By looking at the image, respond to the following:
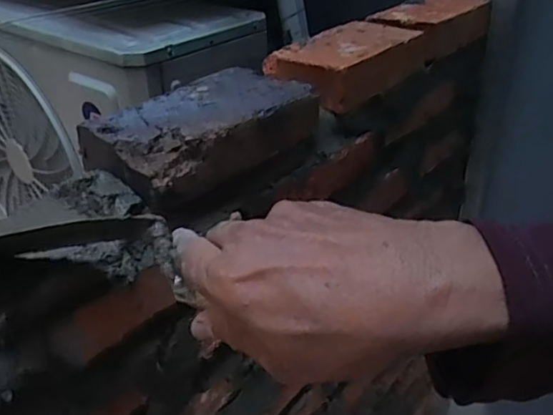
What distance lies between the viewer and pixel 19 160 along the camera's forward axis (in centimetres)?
106.3

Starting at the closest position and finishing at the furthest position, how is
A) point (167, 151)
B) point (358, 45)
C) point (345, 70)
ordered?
point (167, 151) → point (345, 70) → point (358, 45)

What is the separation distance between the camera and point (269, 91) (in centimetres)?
48.7

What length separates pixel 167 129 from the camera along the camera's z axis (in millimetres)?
415

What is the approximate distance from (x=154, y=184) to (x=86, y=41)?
0.47m

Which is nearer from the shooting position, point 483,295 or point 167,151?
point 483,295

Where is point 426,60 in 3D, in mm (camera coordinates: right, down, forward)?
(176, -173, 672)

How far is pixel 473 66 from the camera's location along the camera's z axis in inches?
30.57

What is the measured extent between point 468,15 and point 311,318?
1.952 feet

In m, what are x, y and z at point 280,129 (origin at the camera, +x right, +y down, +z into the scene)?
(0.003, -0.065, 0.478)

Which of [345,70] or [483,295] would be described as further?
[345,70]

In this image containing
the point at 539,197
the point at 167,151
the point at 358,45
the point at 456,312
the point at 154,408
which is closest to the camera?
the point at 456,312

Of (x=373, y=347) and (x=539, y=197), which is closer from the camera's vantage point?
(x=373, y=347)

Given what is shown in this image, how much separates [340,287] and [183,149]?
8.27 inches

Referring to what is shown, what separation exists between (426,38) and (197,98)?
12.49 inches

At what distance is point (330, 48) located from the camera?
1.916 feet

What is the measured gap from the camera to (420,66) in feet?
2.18

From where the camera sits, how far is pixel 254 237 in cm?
25.3

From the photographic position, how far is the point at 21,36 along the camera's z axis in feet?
2.78

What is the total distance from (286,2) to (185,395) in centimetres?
62.4

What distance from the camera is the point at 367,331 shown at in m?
0.22

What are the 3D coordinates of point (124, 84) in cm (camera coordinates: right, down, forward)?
(-19.9, -16.1, 74.9)

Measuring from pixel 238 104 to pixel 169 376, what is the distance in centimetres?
22.3
